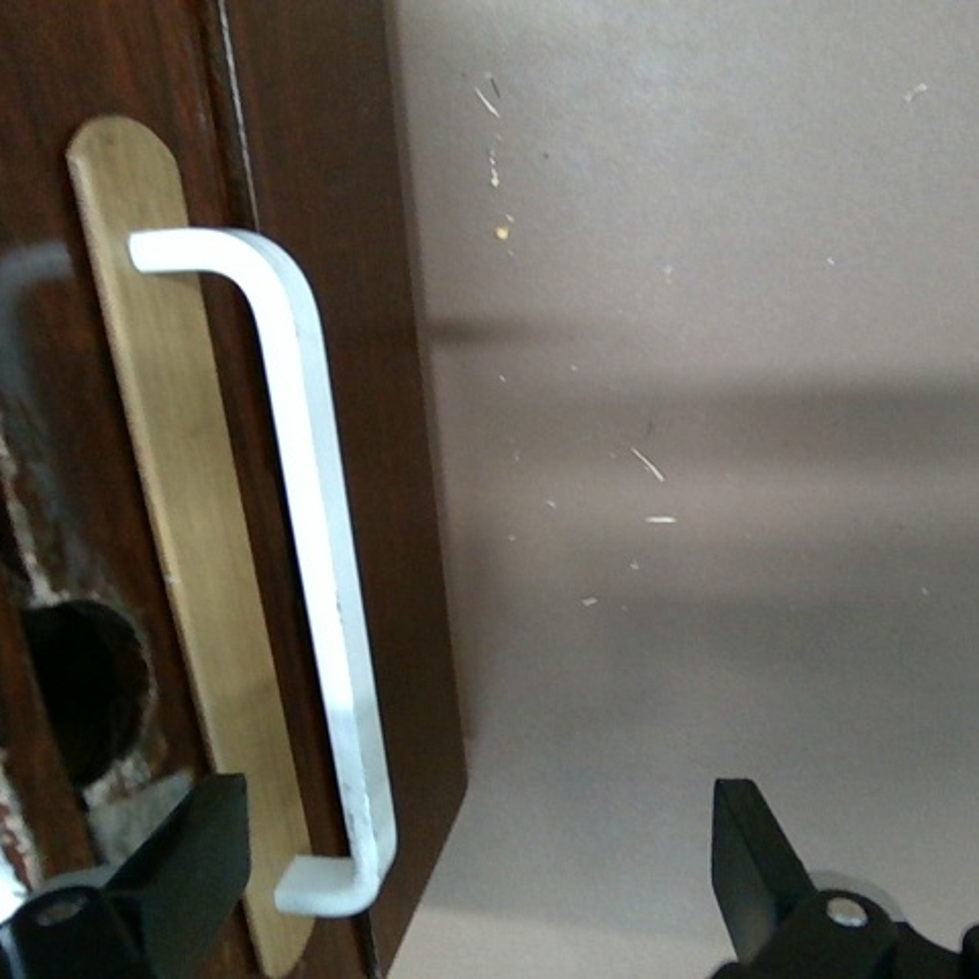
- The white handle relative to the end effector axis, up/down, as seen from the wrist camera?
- 40mm down
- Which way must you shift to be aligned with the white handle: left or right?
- left
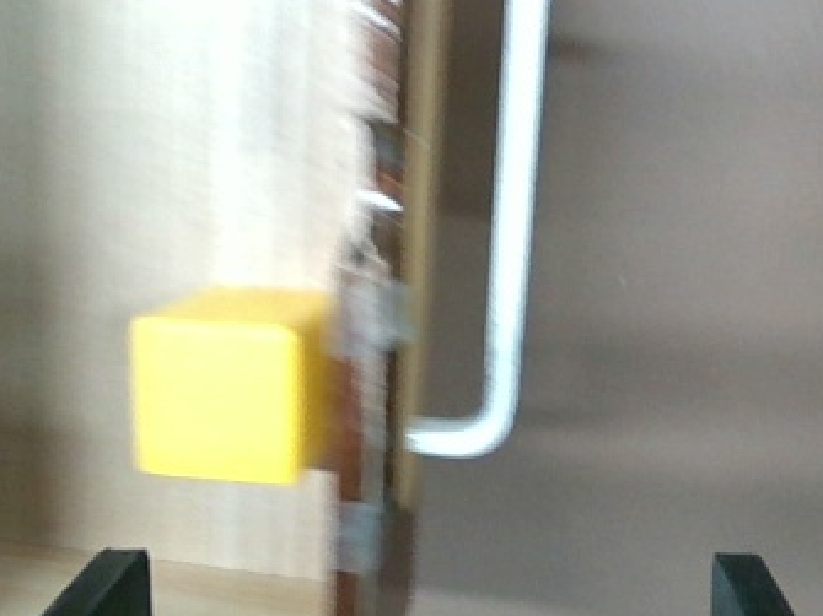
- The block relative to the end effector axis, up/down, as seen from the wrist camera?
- 8mm up
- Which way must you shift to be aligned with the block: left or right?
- left
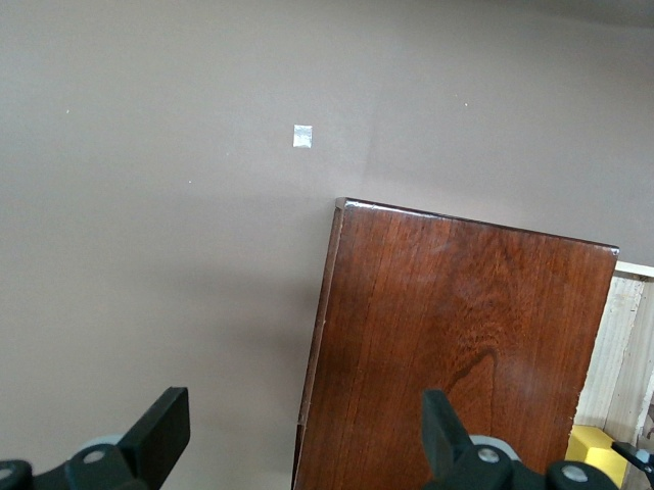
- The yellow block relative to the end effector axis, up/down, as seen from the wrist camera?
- 179mm down
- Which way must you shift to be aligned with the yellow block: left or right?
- right
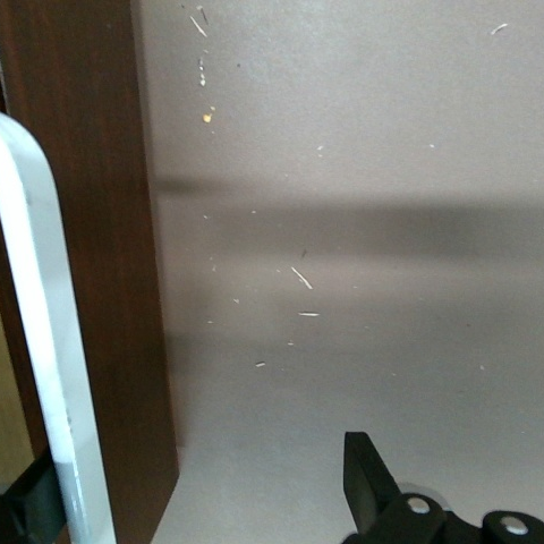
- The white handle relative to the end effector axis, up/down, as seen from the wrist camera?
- 95mm up
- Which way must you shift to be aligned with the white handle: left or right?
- left
